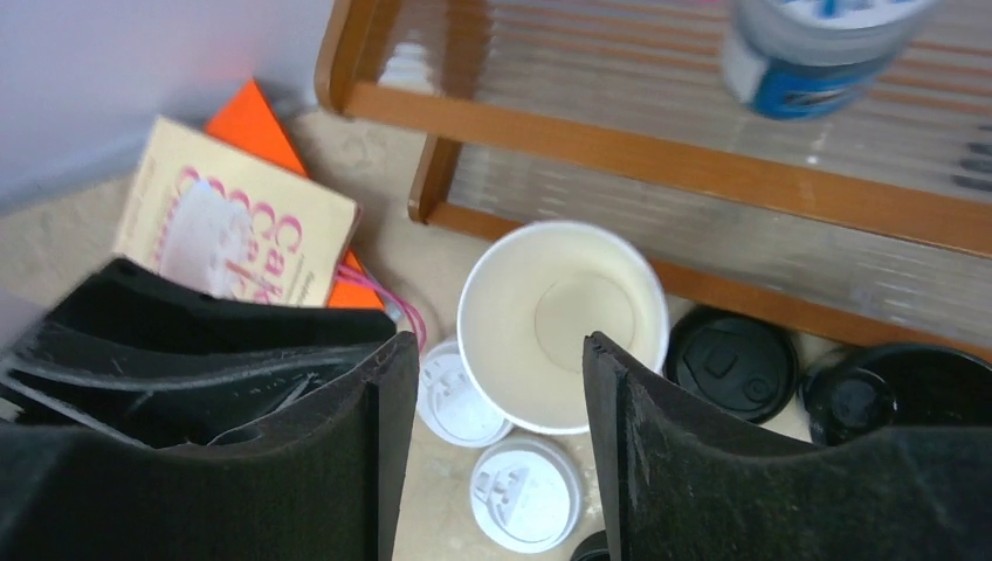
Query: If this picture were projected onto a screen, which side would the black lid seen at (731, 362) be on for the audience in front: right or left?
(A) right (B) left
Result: (A)
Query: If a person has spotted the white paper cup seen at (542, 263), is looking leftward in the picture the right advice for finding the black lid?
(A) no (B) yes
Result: (A)
